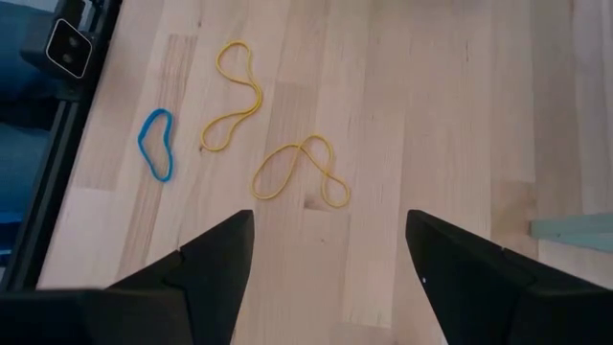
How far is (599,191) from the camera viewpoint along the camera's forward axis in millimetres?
320

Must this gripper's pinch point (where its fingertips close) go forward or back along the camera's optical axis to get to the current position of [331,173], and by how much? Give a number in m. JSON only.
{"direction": "forward", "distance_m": 0.206}

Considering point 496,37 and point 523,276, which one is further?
point 496,37

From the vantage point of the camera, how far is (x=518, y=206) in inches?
12.37

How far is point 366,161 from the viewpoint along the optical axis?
1.049ft

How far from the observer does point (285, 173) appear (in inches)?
12.37

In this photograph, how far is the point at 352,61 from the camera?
34.3 centimetres

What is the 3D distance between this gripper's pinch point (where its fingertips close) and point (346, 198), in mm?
204

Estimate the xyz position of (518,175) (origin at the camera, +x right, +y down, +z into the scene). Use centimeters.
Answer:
(22.2, 0.6, 32.1)

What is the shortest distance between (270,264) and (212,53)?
0.766ft

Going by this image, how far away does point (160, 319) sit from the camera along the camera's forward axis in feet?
0.163

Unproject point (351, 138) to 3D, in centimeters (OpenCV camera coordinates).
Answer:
(4.8, -3.3, 32.4)

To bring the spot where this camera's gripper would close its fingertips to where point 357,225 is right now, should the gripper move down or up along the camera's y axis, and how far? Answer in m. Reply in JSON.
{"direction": "down", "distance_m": 0.036}

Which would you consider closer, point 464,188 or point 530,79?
point 464,188

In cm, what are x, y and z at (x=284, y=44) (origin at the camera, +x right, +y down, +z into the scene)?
(-2.3, -14.0, 34.5)

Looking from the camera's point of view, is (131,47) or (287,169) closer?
(287,169)

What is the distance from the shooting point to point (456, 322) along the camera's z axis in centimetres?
7.9

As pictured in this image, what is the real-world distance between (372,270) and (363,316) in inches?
1.66

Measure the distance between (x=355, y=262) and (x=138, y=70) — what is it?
30.3 cm

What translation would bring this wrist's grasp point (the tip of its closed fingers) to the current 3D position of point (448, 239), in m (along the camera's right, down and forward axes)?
(0.027, -0.001, -0.028)

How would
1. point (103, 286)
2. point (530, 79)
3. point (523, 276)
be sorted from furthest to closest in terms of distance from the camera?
point (530, 79) → point (103, 286) → point (523, 276)

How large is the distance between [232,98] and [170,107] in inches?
2.55

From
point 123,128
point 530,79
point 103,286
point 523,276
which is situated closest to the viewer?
point 523,276

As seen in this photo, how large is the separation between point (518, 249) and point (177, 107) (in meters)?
0.374

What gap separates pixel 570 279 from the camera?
6.2 centimetres

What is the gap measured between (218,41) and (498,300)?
354 mm

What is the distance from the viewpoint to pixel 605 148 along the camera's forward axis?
33.1 cm
